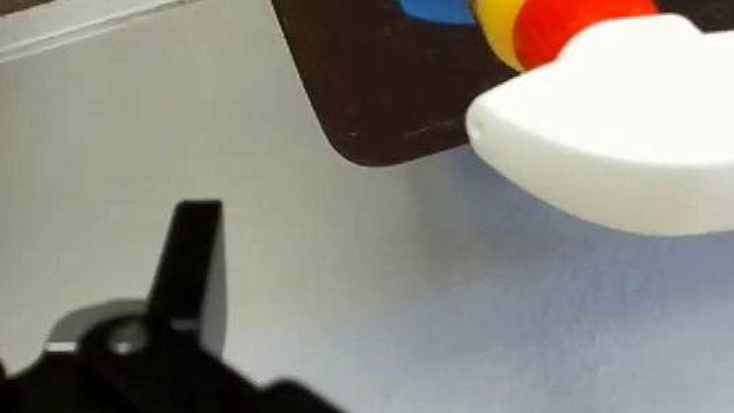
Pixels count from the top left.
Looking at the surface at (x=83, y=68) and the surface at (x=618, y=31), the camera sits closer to the surface at (x=618, y=31).
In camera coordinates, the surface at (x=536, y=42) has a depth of 0.236 meters.
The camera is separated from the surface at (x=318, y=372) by 0.756 meters.
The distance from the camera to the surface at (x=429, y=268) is 0.800 meters.
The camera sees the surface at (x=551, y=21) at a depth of 0.232 meters.
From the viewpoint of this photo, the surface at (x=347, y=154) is 0.516 meters away.
